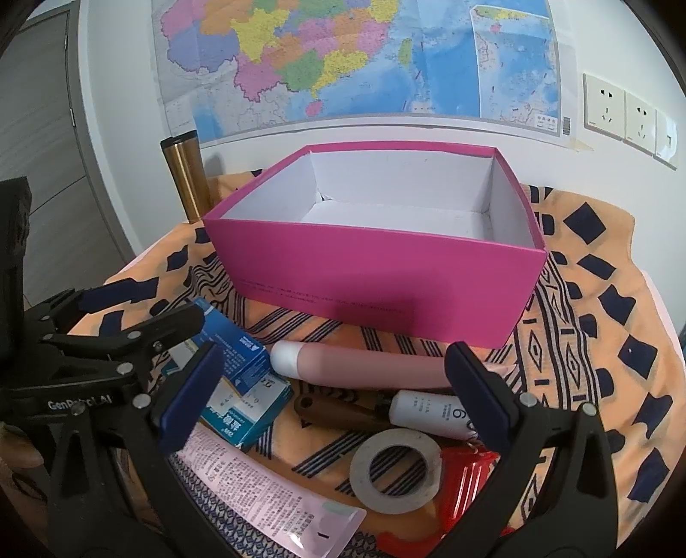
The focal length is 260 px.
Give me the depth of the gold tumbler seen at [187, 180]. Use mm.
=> 459 mm
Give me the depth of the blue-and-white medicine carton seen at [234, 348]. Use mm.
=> 182 mm
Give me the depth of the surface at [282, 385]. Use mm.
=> 181 mm
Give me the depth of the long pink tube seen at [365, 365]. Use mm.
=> 162 mm
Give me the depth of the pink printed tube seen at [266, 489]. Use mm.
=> 113 mm
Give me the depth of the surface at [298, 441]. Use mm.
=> 159 mm
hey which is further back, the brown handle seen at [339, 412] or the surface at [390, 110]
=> The surface at [390, 110]
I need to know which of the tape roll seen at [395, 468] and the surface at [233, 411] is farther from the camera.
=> The surface at [233, 411]
